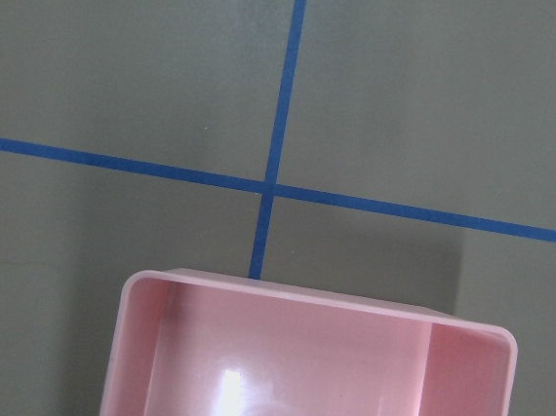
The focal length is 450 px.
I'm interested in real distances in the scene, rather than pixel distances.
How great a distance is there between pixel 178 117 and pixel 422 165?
0.690 ft

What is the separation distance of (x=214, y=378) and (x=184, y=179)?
0.163 m

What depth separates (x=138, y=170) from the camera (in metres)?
0.370

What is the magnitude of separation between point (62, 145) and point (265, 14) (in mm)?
201

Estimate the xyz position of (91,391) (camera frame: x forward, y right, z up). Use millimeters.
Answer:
(364, -150, -147)

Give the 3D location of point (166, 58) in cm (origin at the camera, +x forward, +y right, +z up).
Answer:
(37.3, -9.3, 12.4)

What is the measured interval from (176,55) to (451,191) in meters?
0.259

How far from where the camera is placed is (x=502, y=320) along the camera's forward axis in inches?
15.22

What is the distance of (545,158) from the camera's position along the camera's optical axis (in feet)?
1.284

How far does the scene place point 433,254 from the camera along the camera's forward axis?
383 mm

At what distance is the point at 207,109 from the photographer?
1.227 ft

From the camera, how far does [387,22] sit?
38.5 centimetres

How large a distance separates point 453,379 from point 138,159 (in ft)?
0.981

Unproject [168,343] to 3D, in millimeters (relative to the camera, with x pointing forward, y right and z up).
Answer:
(364, -88, -109)

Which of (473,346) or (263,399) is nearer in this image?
(473,346)

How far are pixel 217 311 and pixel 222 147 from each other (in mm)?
134

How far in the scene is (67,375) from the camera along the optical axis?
36.3 centimetres

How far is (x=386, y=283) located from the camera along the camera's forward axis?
1.248ft

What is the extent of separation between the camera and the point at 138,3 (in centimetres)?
37.2

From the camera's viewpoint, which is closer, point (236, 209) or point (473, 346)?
point (473, 346)

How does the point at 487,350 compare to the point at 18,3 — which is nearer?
the point at 487,350
